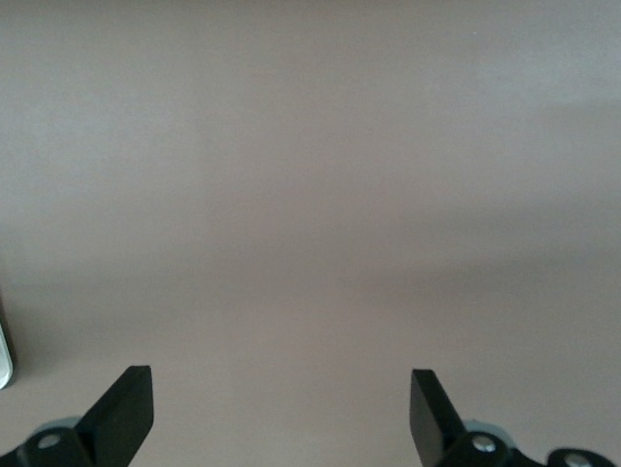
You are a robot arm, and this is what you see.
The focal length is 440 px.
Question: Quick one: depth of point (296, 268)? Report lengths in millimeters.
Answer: ~576 mm

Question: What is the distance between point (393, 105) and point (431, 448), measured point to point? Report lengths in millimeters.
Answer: ~476 mm

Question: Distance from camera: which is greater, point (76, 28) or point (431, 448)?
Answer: point (76, 28)

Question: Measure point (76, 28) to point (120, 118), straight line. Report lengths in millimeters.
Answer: ~115 mm

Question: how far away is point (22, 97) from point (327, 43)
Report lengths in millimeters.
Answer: ~378 mm

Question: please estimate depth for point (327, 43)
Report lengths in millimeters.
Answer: ~525 mm

